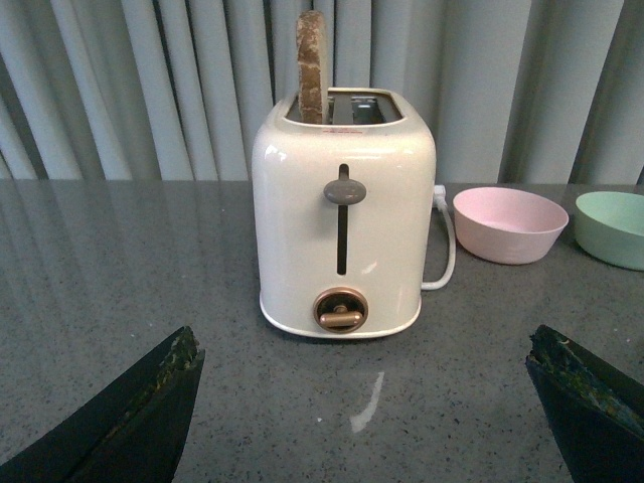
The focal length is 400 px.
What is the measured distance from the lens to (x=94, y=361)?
0.298 m

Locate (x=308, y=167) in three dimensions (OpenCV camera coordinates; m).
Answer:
(-0.008, -0.047, 0.239)

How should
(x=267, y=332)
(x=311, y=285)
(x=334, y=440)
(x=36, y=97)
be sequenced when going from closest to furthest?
(x=334, y=440) < (x=311, y=285) < (x=267, y=332) < (x=36, y=97)

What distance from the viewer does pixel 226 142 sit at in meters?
0.603

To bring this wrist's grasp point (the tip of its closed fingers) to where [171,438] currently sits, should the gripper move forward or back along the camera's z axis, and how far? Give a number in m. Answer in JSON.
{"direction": "back", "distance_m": 0.017}

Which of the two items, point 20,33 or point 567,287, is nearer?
point 567,287

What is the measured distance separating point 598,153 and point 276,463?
0.646 meters

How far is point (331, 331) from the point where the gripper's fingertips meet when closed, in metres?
0.185

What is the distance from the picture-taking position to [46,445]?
6.2 cm

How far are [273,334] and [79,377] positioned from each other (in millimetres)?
141

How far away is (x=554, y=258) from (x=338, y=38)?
1.226 feet

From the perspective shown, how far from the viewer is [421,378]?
0.282 m

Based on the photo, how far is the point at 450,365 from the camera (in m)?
0.293

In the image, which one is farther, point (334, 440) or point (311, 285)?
point (311, 285)

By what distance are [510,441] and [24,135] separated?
756mm

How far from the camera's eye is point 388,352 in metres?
0.305

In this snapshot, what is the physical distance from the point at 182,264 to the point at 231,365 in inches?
6.44

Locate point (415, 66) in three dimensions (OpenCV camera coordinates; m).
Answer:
(0.132, -0.254, 0.563)

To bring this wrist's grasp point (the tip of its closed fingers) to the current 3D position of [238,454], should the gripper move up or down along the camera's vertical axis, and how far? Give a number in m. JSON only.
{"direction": "down", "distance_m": 0.099}

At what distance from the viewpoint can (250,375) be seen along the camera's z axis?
0.286 metres

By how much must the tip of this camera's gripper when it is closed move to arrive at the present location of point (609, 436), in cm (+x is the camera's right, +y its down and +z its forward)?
(4.5, 1.4, -2.7)

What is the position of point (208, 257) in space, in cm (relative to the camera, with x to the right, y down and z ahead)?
(-12.1, 1.0, 43.1)

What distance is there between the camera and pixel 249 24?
512mm

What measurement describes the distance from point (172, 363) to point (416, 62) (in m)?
0.579

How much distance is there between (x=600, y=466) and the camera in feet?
0.253

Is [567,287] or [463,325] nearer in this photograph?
[463,325]

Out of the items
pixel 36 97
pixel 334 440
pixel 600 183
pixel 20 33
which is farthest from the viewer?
pixel 600 183
